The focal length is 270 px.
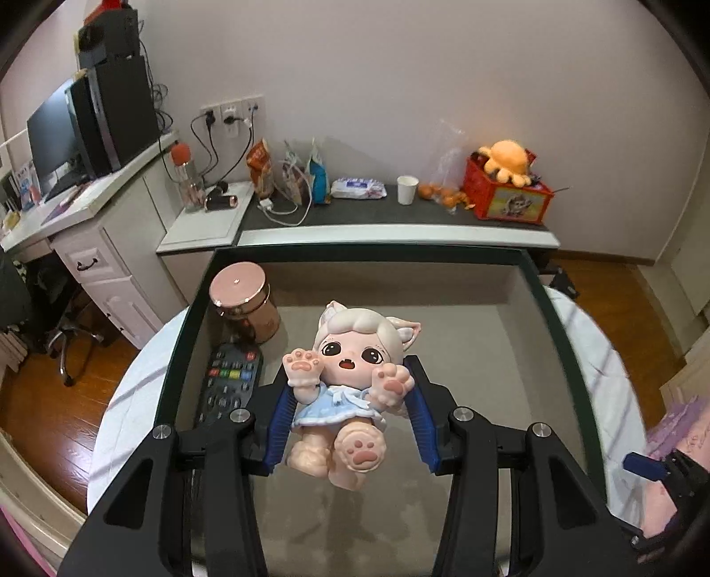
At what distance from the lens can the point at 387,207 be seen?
0.906 m

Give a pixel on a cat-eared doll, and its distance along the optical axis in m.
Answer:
(351, 382), 0.094 m

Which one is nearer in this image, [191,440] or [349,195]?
[191,440]

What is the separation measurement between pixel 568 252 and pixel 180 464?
1.967m

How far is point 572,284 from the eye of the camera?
120.5 cm

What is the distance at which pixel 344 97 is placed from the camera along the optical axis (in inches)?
29.84

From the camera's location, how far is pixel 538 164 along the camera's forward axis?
0.905 m

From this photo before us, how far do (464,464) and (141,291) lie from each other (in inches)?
35.89

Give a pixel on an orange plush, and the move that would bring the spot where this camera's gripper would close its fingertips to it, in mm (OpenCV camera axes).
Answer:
(508, 182), offset (560, -418, 651)

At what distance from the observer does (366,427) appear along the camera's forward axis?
0.080 metres

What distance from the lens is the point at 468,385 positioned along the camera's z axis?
19.0cm

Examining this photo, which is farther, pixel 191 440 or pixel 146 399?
pixel 146 399

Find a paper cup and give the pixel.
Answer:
[407, 190]

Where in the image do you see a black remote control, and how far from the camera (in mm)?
[229, 382], 178 mm

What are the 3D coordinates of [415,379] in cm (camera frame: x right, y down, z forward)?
(2.4, 3.1, 9.4)

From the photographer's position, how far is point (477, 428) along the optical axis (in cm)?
6.6

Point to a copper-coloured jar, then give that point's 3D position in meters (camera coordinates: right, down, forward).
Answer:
[244,306], at (-0.073, 0.010, 0.183)

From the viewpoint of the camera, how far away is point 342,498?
0.139 metres

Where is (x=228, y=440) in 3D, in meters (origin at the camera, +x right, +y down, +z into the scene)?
(-0.033, 0.041, 0.062)

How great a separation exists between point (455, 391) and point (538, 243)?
926 millimetres

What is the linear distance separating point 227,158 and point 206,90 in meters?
0.297

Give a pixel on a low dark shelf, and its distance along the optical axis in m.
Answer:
[400,218], 0.870 m
